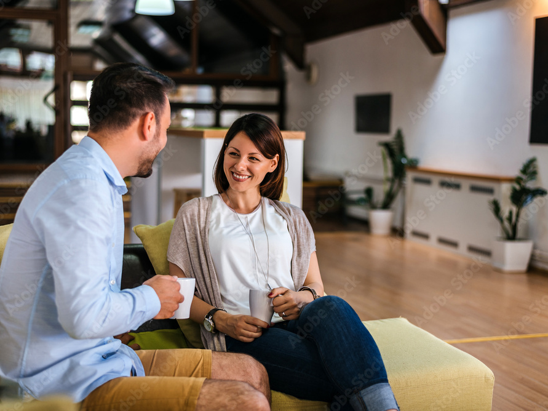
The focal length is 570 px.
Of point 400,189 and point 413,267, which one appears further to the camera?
point 400,189

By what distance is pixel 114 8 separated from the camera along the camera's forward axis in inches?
345

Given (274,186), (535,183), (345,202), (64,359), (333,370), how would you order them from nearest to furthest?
(64,359), (333,370), (274,186), (535,183), (345,202)

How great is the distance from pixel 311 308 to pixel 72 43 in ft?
26.0

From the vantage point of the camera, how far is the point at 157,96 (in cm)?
129

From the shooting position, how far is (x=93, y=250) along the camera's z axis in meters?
1.09

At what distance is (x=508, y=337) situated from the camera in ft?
10.5

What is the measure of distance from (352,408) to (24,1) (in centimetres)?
845

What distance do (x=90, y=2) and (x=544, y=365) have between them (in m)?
7.93

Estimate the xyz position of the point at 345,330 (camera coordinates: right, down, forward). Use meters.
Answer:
(0.20, 0.34, 1.57)

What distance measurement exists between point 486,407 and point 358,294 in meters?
2.23

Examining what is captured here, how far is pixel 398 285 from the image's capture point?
4.38 m

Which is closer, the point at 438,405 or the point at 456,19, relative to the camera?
the point at 438,405

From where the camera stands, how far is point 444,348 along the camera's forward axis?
193 centimetres

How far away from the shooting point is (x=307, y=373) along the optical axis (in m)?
1.63

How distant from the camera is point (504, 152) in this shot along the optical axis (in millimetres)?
5217

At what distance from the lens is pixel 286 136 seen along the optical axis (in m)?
3.12

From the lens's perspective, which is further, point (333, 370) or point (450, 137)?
point (450, 137)

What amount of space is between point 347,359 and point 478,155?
450 cm

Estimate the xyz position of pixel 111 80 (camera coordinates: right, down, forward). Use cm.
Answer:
(-35, -27, 125)

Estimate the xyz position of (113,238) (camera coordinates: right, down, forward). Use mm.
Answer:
(-363, 74, 1296)

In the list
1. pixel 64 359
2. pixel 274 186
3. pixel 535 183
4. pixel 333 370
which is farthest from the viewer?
pixel 535 183

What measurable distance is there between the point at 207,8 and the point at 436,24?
4250 millimetres
